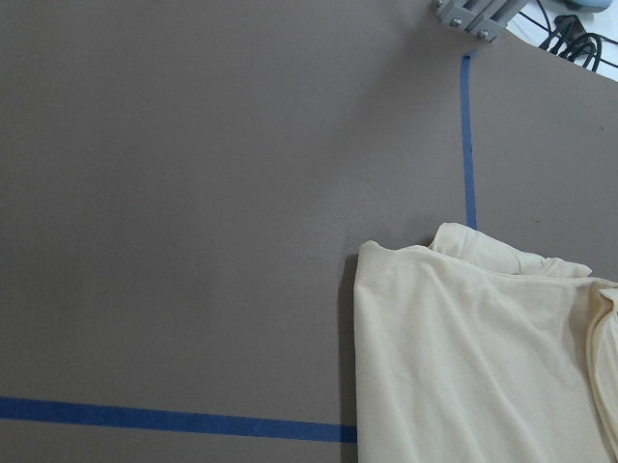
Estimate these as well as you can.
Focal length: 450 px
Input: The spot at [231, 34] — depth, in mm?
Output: 339
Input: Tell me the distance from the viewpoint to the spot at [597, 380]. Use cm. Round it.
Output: 36
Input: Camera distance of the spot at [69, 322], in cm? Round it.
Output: 24
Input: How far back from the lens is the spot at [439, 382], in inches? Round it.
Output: 12
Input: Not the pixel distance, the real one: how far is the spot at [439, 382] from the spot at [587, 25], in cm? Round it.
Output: 73
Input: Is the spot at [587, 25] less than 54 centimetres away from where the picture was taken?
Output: no
